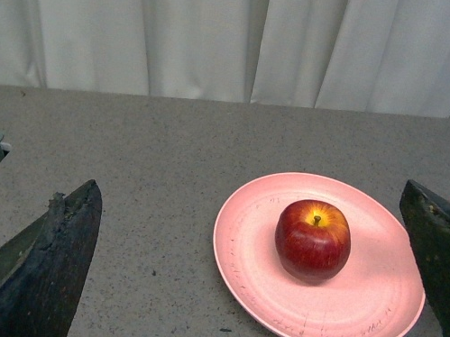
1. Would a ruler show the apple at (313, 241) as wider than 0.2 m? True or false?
false
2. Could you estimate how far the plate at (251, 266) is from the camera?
roughly 0.396 m
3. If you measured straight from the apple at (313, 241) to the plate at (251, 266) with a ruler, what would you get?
roughly 0.084 m
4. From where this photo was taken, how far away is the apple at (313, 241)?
roughly 0.349 m
